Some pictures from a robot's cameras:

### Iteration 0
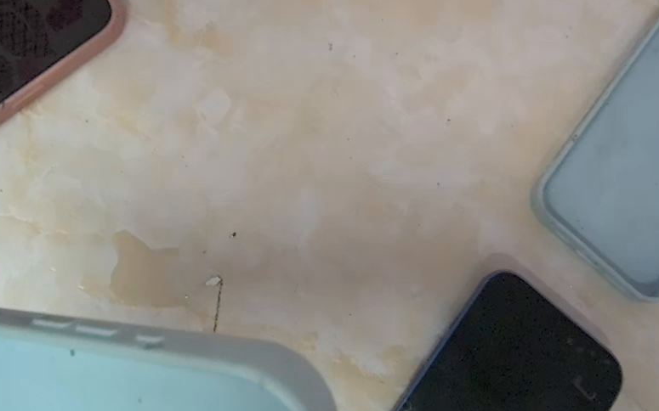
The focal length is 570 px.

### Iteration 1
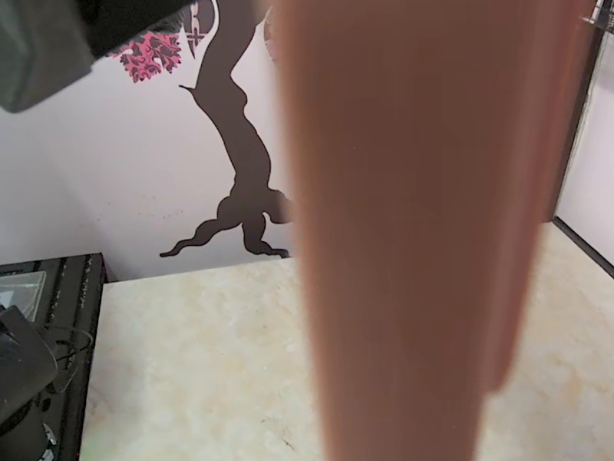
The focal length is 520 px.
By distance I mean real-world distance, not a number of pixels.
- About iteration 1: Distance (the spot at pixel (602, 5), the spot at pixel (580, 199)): 289 millimetres.
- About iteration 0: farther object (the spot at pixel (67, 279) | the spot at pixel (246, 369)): The spot at pixel (67, 279).
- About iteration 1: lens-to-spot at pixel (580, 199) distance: 822 millimetres.
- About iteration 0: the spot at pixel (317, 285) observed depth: 262 millimetres.
